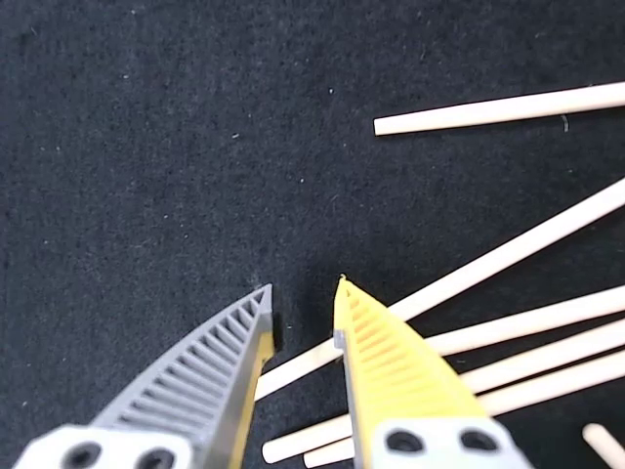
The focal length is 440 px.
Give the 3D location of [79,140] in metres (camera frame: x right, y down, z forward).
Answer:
(-0.072, -0.029, 0.145)

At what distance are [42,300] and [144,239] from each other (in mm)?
41

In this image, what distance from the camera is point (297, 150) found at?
0.437 feet

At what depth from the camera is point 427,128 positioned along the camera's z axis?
127 mm

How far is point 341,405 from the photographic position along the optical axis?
13.1 centimetres

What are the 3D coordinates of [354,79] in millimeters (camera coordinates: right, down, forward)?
(16, -44, 130)

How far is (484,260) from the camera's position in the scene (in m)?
0.12

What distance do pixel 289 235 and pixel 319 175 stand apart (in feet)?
0.07

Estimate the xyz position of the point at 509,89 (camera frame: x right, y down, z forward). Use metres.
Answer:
(0.057, -0.038, 0.123)

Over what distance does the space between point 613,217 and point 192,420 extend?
11.6 cm

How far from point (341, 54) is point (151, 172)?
2.70 inches

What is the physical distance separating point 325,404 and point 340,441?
0.01m

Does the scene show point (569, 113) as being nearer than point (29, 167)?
Yes

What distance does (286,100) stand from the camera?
0.439 feet

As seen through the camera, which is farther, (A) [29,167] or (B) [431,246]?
(A) [29,167]

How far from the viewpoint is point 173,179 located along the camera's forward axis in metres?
0.14

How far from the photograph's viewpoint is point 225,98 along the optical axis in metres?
0.14

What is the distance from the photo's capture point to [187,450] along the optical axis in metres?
0.07

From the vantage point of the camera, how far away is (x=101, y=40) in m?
0.14

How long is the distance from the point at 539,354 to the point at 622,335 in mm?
21
